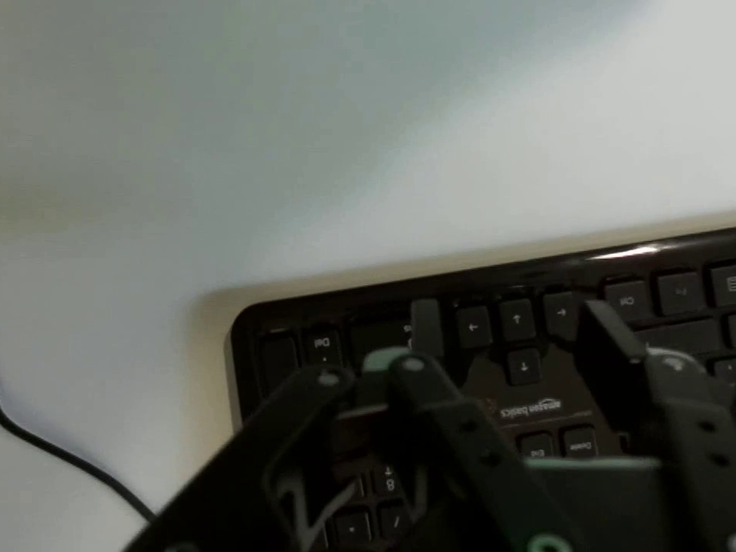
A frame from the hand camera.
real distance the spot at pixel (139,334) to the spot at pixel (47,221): 6.3 centimeters.
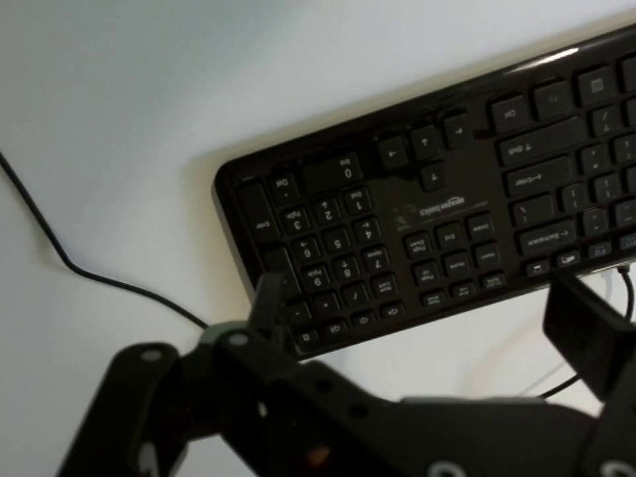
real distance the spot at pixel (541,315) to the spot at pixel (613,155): 12.0 centimeters.
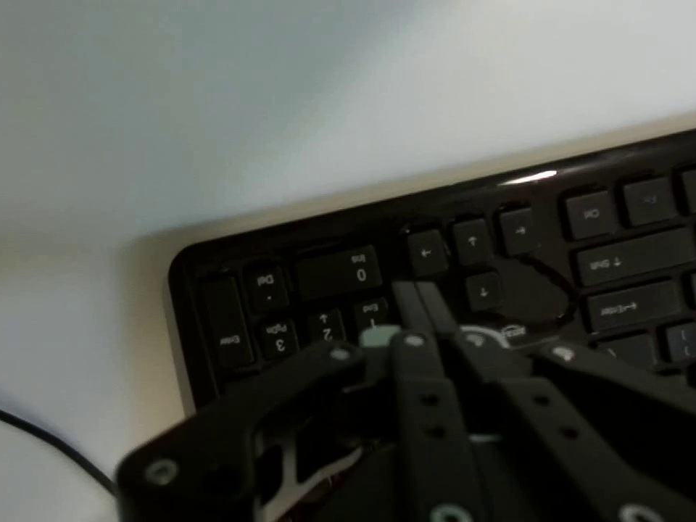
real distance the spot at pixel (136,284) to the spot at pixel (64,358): 4.6 centimeters.
